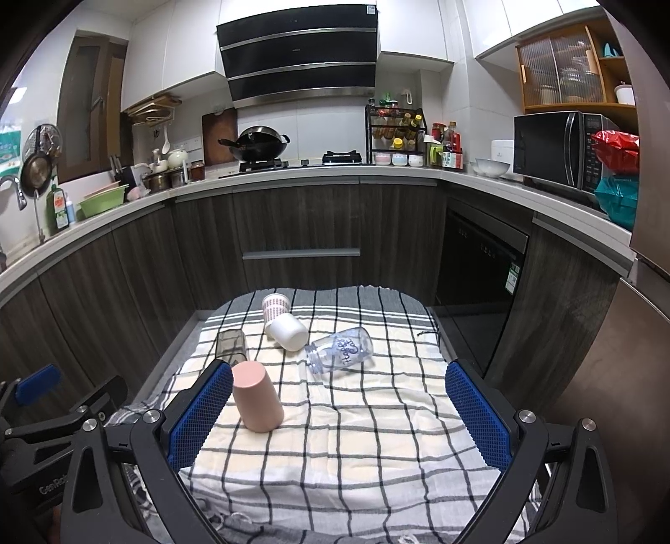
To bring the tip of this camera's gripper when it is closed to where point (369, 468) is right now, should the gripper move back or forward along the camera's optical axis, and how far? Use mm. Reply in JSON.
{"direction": "forward", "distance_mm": 172}

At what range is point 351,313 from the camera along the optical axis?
2.190ft

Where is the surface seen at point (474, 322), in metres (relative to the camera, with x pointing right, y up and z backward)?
(0.510, -0.133, -0.867)

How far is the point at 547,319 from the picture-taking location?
0.455 m

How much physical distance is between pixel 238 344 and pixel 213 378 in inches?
16.97

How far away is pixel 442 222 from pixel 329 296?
2.427ft

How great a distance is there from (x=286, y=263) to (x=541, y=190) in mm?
1179

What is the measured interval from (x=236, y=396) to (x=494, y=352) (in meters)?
0.759

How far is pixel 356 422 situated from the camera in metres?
0.378

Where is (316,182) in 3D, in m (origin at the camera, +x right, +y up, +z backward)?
(-0.097, 0.469, -1.080)

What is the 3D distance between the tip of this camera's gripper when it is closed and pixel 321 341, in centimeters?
35.7

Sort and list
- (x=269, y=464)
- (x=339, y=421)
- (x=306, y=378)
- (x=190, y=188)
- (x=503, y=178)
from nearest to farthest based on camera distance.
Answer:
1. (x=269, y=464)
2. (x=339, y=421)
3. (x=306, y=378)
4. (x=503, y=178)
5. (x=190, y=188)

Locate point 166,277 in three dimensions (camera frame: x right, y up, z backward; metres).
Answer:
(-0.889, 0.051, -1.117)

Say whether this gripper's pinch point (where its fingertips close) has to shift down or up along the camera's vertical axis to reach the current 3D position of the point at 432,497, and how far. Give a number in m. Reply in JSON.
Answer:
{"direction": "down", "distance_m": 0.242}

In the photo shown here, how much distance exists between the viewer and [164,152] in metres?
1.318

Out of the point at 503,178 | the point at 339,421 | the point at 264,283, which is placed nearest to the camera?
the point at 339,421

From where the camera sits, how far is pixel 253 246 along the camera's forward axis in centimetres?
123.1

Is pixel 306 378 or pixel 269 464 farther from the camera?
pixel 306 378

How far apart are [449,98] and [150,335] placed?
6.655 feet

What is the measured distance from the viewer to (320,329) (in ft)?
1.994

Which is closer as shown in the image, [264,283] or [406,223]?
[406,223]

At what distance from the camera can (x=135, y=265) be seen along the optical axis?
87.8 centimetres

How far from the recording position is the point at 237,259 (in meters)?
1.261

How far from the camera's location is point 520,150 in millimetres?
684

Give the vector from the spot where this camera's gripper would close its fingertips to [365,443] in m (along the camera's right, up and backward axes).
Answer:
(0.040, -0.203, -0.214)

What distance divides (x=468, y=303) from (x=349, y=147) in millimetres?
1208
